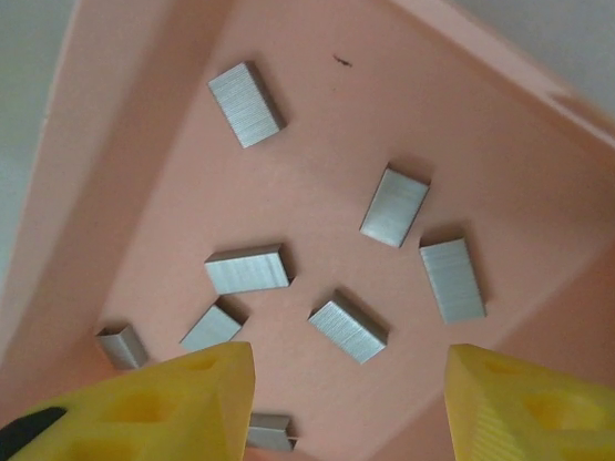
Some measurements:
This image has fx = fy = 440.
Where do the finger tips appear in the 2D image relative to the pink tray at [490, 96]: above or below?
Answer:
below
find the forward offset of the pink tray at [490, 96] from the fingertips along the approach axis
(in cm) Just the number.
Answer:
3.5
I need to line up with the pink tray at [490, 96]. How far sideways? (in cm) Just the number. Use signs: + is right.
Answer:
3.3
